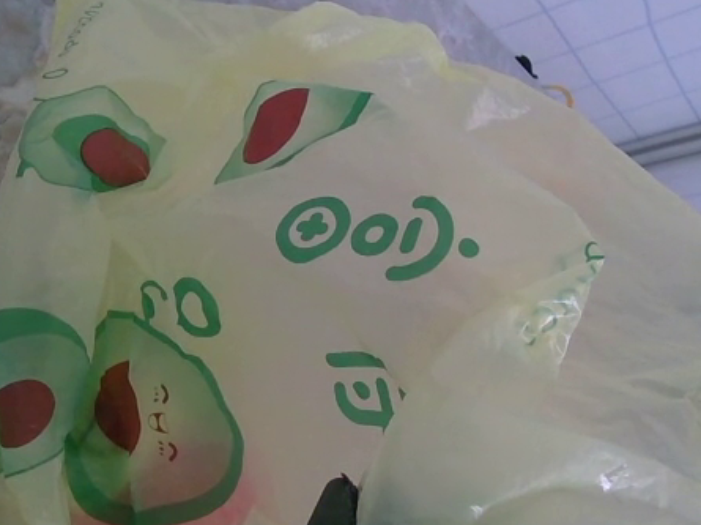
**What is the distance between the camera and the spot at pixel (652, 65) in cm? Leave out the unit.**
64.7

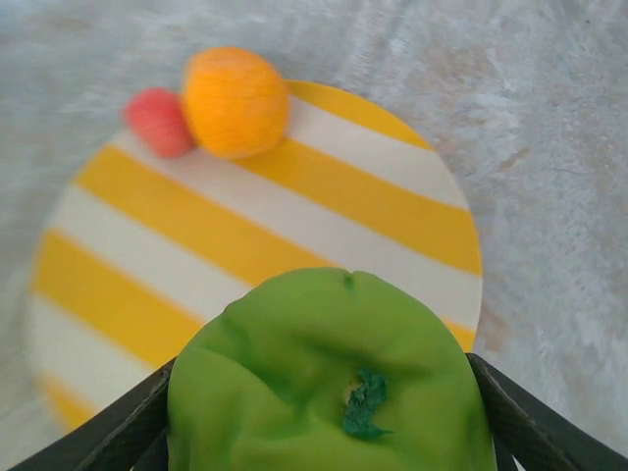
**What is the distance between the camera and the spot at pixel (243, 91) in cm? Leave out the unit.**
20.1

